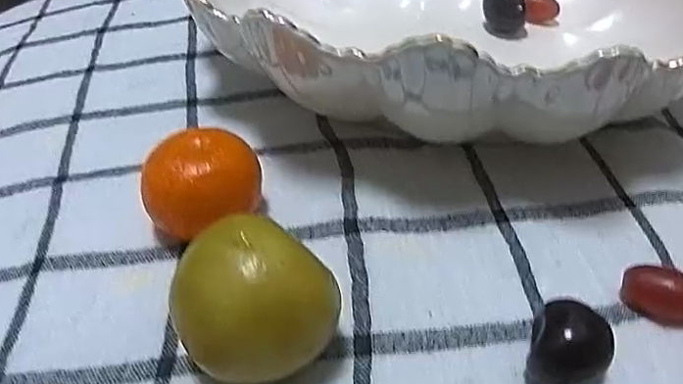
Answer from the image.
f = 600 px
object width the yellow-green fruit near (257,306) (inches) ... 1.8
the white bowl near (355,1) distance from viewpoint (inches) ... 13.9
